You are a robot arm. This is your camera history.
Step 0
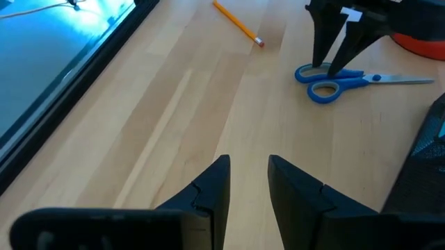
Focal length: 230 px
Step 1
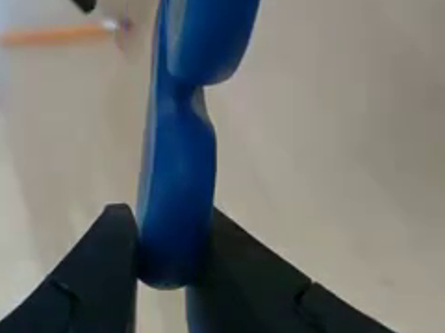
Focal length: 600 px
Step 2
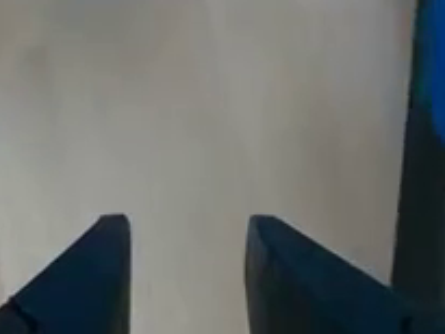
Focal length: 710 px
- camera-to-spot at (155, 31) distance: 388 mm
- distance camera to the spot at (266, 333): 97 mm
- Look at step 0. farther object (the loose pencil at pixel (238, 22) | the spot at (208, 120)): the loose pencil at pixel (238, 22)
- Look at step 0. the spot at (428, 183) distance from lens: 229 mm
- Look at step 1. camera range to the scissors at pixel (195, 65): 85 mm
